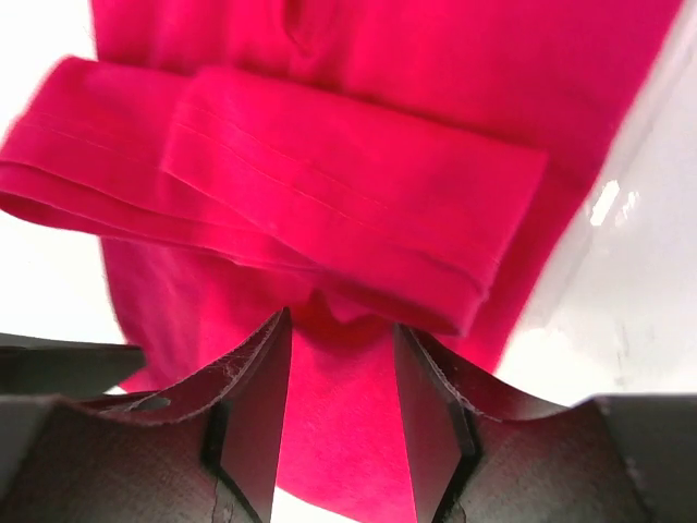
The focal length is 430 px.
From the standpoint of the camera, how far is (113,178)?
0.14 meters

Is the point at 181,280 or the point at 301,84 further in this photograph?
the point at 181,280

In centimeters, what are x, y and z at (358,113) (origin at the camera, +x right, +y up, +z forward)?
(0.4, 4.2, 12.1)

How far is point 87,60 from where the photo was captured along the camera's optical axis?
0.15m

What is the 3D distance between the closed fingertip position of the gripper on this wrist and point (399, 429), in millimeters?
45

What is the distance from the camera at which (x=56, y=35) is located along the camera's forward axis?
183mm

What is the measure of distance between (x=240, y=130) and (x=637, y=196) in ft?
0.39

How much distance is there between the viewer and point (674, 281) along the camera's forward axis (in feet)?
0.40

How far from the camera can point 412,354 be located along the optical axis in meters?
0.11

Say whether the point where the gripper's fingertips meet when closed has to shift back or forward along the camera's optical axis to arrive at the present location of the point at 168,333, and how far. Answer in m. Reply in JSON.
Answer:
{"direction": "forward", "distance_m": 0.042}

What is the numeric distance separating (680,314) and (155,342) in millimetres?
205

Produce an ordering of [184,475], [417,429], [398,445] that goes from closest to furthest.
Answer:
1. [184,475]
2. [417,429]
3. [398,445]

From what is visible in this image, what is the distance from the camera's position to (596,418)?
34 mm

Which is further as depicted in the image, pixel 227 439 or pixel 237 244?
pixel 237 244

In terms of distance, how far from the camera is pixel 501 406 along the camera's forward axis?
6.9 cm

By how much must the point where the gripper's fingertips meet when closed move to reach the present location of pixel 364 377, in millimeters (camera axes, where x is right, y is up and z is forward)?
(8, -20, 1)

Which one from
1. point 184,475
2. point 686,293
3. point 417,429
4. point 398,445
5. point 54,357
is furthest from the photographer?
point 54,357

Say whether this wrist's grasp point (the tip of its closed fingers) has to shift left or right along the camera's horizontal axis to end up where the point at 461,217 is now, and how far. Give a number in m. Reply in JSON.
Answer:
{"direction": "right", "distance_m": 0.034}

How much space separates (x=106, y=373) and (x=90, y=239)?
0.07 meters

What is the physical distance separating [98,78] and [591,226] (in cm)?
16.9

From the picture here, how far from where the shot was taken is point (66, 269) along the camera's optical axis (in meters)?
0.25

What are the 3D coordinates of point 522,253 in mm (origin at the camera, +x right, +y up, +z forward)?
(53, 3, 128)

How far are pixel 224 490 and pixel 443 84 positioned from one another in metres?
0.11

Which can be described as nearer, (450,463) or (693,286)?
(450,463)

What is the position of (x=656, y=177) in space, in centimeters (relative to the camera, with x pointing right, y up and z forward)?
(8.3, 2.3, 11.3)

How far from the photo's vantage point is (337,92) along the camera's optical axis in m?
0.13

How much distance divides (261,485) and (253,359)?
2.9cm
